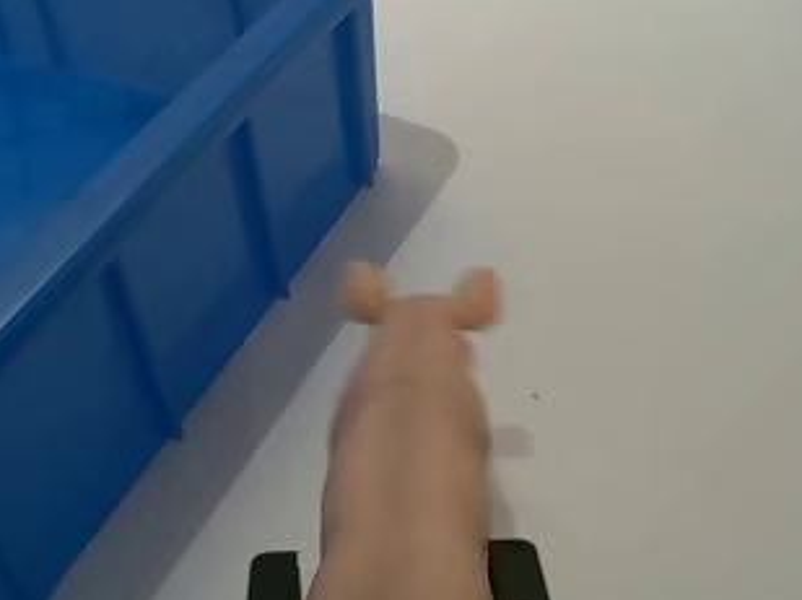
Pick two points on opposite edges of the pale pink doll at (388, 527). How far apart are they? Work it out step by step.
Real size ≈ 2.8 cm
Edge pixels: (323, 527), (491, 527)
Size in the image = 491 - 323 = 168 px
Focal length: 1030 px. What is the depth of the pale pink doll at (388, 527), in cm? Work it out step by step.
Distance from the camera = focal length * real size / size in the image = 1030 * 2.8 / 168 = 17.2 cm
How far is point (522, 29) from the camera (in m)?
0.34
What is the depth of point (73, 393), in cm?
18.8
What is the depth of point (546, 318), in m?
0.25
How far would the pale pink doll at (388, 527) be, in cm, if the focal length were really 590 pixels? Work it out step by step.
Distance from the camera = focal length * real size / size in the image = 590 * 2.8 / 168 = 9.8 cm
